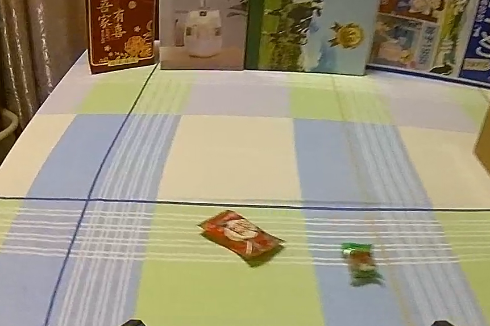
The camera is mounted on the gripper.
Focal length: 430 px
**Question:** If a robot wrongly reported which side of the green candy seen at (x=361, y=263) the red snack packet seen at (x=241, y=246) is on, what did it report, left or right?
A. right
B. left
**Answer:** A

**Question:** If this photo were flipped top-to-bottom, which side of the green candy seen at (x=361, y=263) would the red snack packet seen at (x=241, y=246) be on: right or left?
A. left
B. right
**Answer:** A

